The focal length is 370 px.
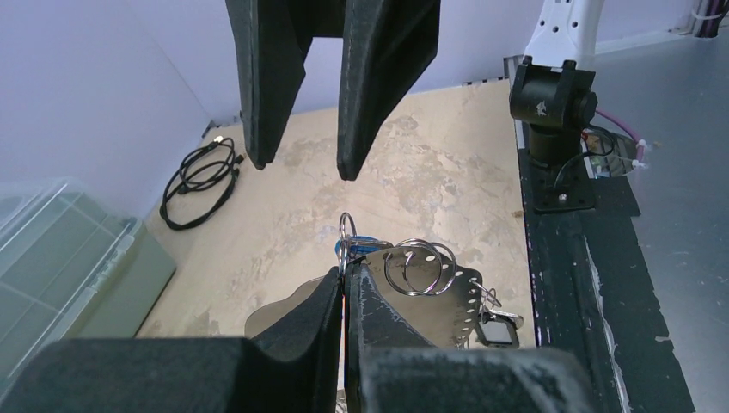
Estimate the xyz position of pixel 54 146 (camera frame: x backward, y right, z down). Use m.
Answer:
(-0.623, -0.539, -0.107)

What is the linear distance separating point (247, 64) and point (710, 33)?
2.566 feet

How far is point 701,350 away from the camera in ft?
1.054

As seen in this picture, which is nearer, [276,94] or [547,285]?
[276,94]

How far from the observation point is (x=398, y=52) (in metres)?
0.140

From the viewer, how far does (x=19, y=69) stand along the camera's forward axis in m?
0.586

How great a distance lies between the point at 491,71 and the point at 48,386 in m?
0.814

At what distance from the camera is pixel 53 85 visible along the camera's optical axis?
62.8 cm

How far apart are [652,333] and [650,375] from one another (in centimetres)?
4.0

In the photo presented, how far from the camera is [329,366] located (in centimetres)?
8.2

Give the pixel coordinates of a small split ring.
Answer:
(345, 234)

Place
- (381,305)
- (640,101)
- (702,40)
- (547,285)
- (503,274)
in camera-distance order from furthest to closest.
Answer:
(702,40), (640,101), (503,274), (547,285), (381,305)

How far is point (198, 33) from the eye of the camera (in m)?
0.797

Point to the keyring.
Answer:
[488, 293]

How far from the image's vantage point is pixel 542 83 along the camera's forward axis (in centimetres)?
40.6

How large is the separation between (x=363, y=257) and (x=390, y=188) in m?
0.445

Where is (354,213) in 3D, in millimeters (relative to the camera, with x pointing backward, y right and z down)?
(-571, -24, 6)

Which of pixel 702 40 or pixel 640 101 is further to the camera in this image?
pixel 702 40

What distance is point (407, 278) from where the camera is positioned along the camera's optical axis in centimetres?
15.0
